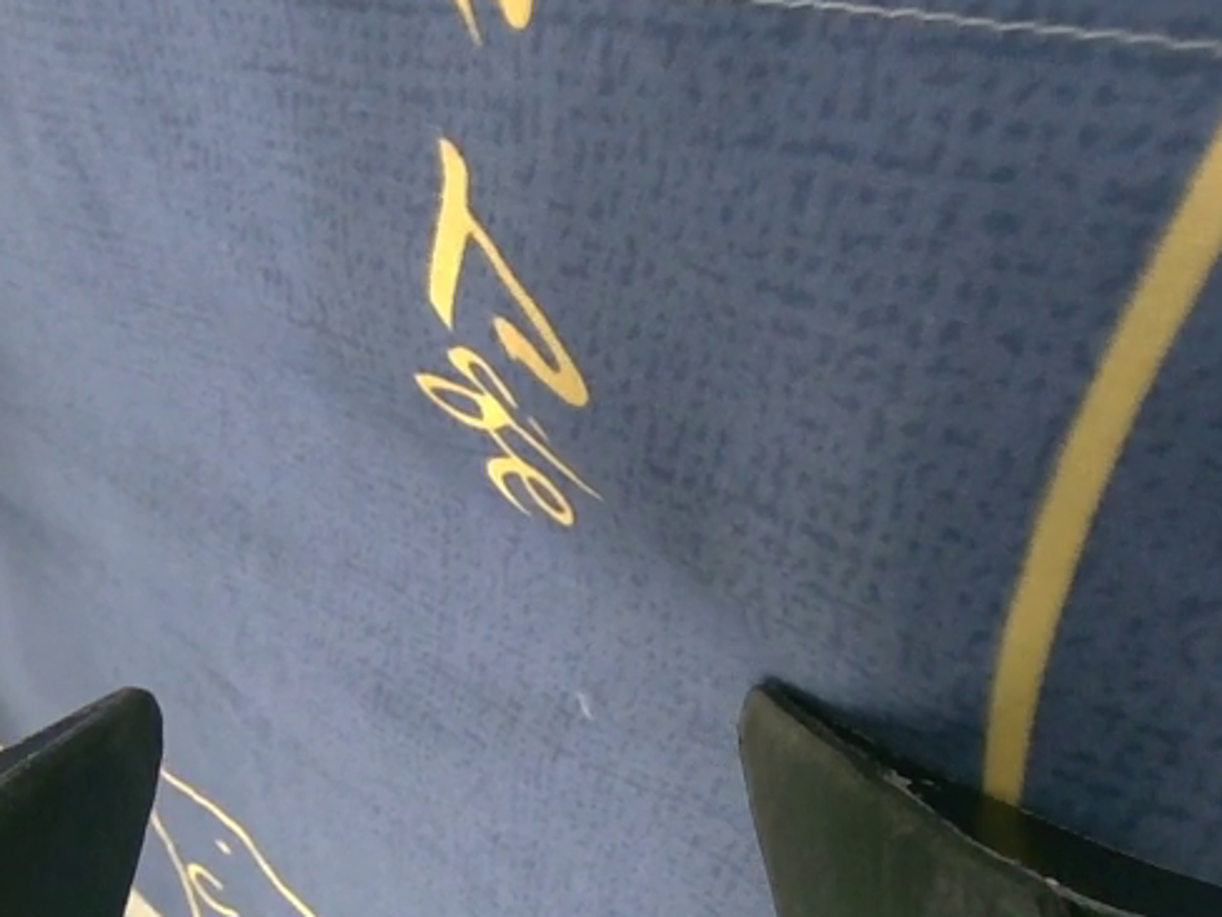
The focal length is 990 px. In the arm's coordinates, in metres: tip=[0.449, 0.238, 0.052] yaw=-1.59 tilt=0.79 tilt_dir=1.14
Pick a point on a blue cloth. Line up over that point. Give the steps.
Blue cloth: at (827, 244)
Spot straight below the gripper: (556, 628)
Offset right in the image ≈ 0.037 m
Offset up in the image ≈ 0.073 m
Image right, in the arm's axes = (cos(yaw), sin(yaw)) = (cos(-1.59), sin(-1.59)) = (-0.019, -1.000)
Image up, in the arm's axes = (-sin(yaw), cos(yaw)) = (1.000, -0.019)
Move = offset right × image right + offset up × image up = 0.037 × (-0.019, -1.000) + 0.073 × (1.000, -0.019) = (0.072, -0.038) m
Goal = tip + move = (0.449, 0.238) + (0.072, -0.038) = (0.521, 0.200) m
Distance to move = √(0.072² + (-0.038)²) = 0.081 m
Lined up before the move (within 0.02 m)? 0.081 ≥ 0.02, so no
